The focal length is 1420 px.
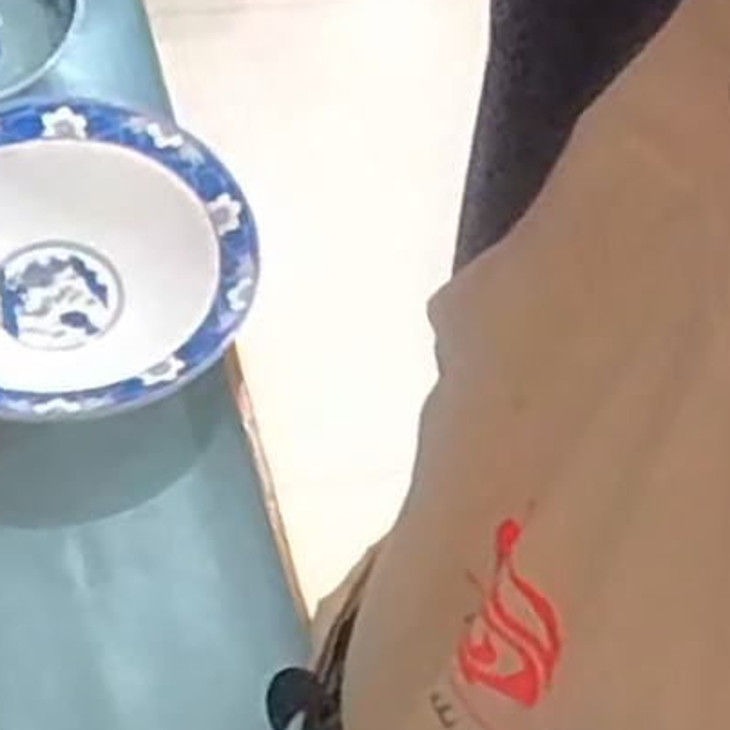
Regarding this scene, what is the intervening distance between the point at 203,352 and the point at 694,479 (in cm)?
51.4

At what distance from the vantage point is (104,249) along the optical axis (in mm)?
834

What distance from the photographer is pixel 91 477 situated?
770 mm

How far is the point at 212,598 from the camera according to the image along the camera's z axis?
2.425ft

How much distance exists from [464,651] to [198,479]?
44.2cm

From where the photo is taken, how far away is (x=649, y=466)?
0.279m

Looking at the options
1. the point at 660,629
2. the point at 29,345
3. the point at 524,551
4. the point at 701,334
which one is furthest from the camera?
the point at 29,345

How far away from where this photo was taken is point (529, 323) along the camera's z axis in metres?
0.308

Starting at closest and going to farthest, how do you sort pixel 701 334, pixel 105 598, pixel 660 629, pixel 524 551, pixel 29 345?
pixel 701 334
pixel 660 629
pixel 524 551
pixel 105 598
pixel 29 345

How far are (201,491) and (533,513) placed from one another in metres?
0.467

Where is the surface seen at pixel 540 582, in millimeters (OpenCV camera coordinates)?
(39, 48, 318)

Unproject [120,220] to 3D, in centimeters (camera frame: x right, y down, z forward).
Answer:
(-14.5, -8.6, 84.0)

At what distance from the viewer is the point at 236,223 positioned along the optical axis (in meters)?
0.821

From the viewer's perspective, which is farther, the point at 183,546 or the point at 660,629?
the point at 183,546

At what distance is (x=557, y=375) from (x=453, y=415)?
0.055 metres

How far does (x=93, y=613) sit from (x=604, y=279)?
1.660 ft

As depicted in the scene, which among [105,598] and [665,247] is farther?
[105,598]

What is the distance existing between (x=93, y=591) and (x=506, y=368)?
1.523 feet

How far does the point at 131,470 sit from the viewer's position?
77.4 centimetres

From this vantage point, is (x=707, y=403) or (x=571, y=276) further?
(x=571, y=276)

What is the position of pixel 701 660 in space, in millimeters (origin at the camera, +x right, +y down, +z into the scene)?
(65, 57, 279)

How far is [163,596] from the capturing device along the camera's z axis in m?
0.738

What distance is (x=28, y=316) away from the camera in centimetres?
81.2
